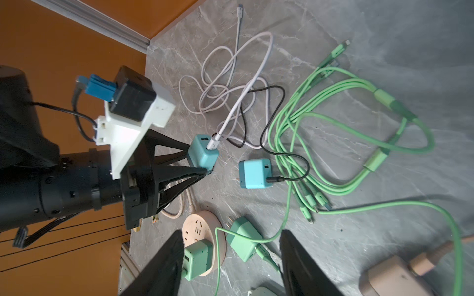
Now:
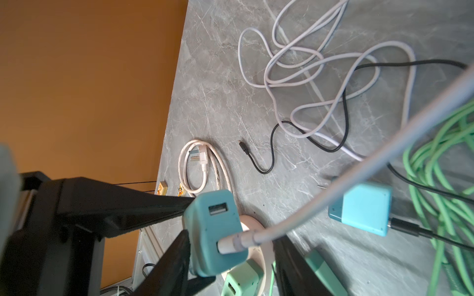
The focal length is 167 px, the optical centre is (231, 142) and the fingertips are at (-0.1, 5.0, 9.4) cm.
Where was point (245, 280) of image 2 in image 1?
[195, 249]
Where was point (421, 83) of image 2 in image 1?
[271, 98]
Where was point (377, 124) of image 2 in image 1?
[259, 124]
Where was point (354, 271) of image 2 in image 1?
[264, 220]
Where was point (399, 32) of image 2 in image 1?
[260, 72]
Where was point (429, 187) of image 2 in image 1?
[278, 153]
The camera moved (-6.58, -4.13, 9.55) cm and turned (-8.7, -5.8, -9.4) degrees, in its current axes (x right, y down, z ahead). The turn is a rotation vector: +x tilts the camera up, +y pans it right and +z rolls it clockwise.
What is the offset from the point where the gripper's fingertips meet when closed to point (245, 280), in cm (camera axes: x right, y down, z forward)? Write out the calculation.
Same point in image 1: (195, 249)
Lens distortion: small
Without the rotation = (195, 249) rotated by (8.7, 5.8, 9.4) degrees = (201, 209)
Disparity in y = 209 - 280 = -71 px
Pixels from centre = 209 - 142 = 67 px
Depth = (focal length · move down - pixels from centre · move ahead) / disparity = (167 · (-4.13) - 67 · 9.55) / (-71) = (-689.71 - 639.85) / (-71) = -1329.56 / (-71) = 18.7 cm
Right of the camera ≈ 1.6 cm
Down from the camera ≈ 14.5 cm
Offset = (right, down, depth) - fingertips = (1.6, 14.5, 18.7) - (-0.1, 5.0, 9.4) = (1.7, 9.5, 9.3) cm
Is that point where the fingertips would close? no
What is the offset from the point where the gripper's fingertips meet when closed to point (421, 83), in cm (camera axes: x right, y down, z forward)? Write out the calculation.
Same point in image 1: (271, 98)
Lens distortion: small
Without the rotation = (271, 98) rotated by (8.7, 5.8, 9.4) degrees = (301, 77)
Disparity in x = 301 - 421 = -120 px
Pixels from centre = 301 - 231 = 70 px
Depth = (focal length · move right - pixels from centre · move ahead) / disparity = (167 · (-6.58) - 70 · 9.55) / (-120) = (-1098.86 - 668.5) / (-120) = -1767.36 / (-120) = 14.7 cm
Right of the camera ≈ 16.8 cm
Down from the camera ≈ -5.0 cm
Offset = (right, down, depth) - fingertips = (16.8, -5.0, 14.7) - (-0.1, 5.0, 9.4) = (16.9, -10.0, 5.3) cm
Is that point where the fingertips would close? no
